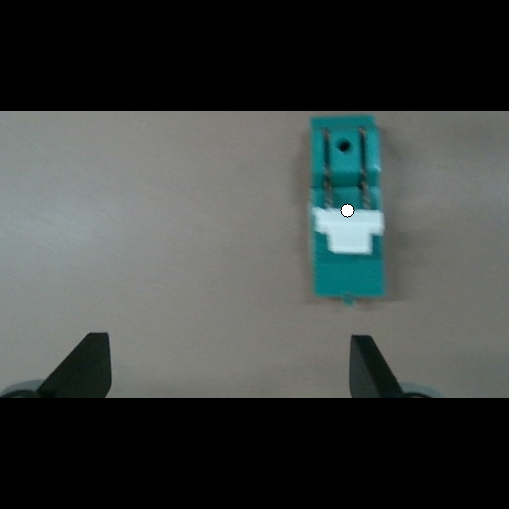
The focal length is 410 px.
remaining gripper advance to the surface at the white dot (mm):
82
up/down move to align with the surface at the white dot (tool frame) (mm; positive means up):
+51
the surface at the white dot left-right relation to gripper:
right
